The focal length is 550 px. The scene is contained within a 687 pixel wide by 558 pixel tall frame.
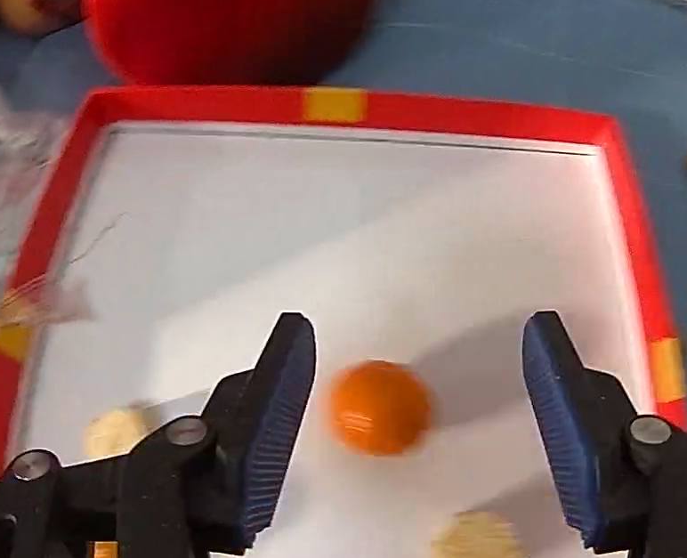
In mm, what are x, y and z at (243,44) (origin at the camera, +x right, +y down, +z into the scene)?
(-50, -109, 241)

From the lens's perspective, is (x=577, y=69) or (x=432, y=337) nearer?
(x=432, y=337)

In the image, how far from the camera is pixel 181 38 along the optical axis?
0.241 metres

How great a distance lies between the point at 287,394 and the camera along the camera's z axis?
103mm

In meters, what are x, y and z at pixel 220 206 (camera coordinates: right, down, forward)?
(-0.055, -0.031, 0.238)

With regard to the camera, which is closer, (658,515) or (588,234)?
(658,515)

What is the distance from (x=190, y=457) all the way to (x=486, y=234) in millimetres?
179

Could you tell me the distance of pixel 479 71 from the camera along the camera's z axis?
0.273 metres

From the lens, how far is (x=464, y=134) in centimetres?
24.7

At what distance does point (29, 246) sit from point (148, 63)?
112 mm

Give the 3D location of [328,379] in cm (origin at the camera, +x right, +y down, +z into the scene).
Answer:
(-0.6, 3.8, 20.5)

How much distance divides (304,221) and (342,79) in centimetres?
9.2

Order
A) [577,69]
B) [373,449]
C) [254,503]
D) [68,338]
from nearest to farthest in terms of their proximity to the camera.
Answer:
[254,503]
[373,449]
[68,338]
[577,69]

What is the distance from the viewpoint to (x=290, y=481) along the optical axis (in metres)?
0.189

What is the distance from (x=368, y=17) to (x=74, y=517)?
28.5 cm

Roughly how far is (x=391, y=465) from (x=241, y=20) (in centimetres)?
20.3

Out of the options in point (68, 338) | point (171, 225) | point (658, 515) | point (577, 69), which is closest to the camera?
point (658, 515)

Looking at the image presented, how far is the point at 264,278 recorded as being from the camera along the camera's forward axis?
22.3cm

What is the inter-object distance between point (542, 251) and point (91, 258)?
197 millimetres

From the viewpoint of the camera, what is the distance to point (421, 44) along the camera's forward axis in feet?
0.931

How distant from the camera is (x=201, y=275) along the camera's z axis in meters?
0.223

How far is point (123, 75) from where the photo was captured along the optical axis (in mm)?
263

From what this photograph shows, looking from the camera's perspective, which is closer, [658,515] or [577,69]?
[658,515]
